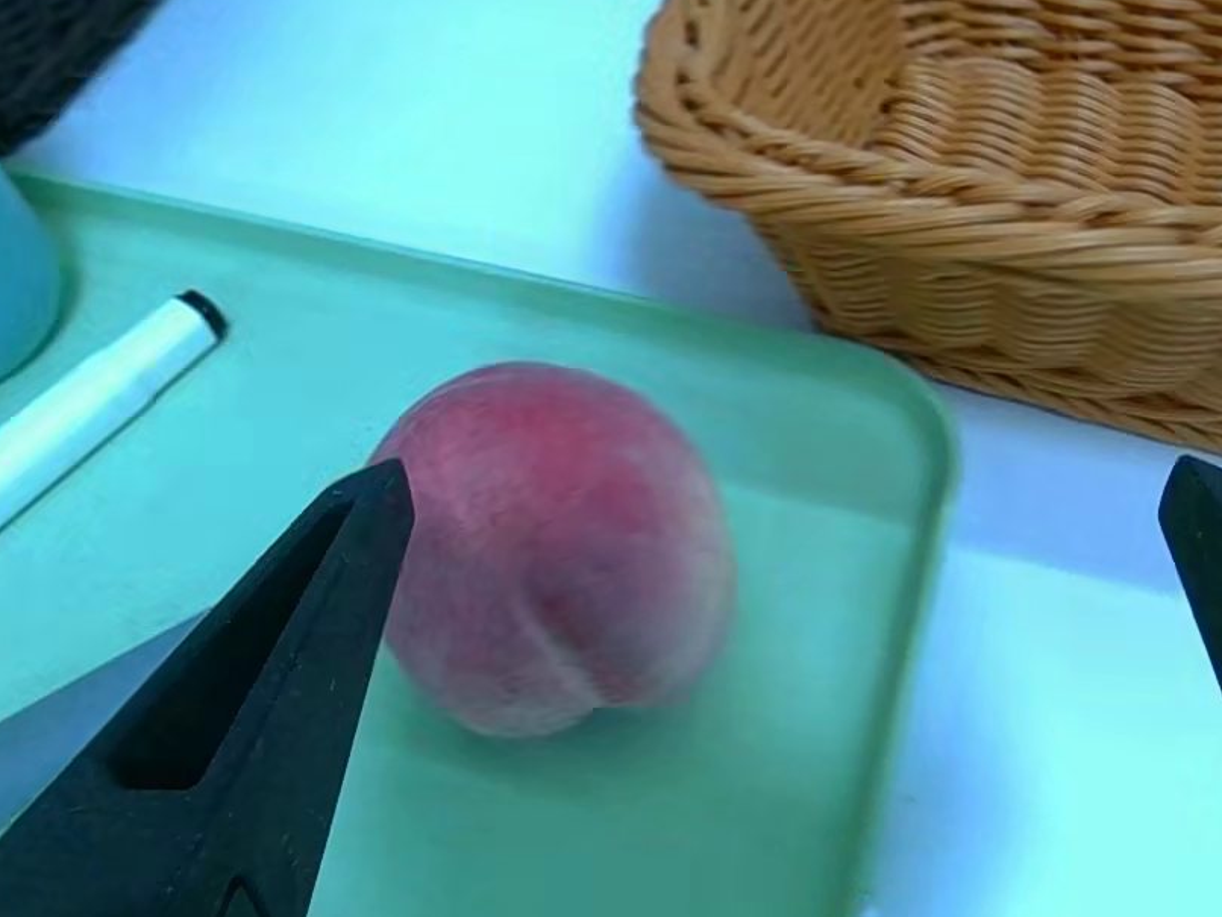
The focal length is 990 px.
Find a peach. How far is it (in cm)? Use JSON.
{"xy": [564, 596], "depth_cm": 16.3}
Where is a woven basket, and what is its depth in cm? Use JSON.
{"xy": [1198, 270], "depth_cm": 16.5}
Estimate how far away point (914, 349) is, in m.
0.248
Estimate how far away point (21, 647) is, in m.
0.228
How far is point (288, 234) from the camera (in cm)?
28.9
